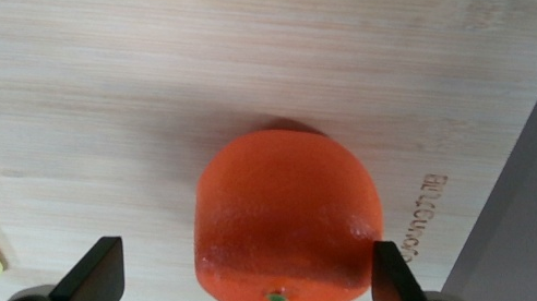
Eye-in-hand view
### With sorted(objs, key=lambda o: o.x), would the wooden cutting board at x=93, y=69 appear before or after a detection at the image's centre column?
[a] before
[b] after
a

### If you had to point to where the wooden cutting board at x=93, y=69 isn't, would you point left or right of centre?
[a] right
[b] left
a

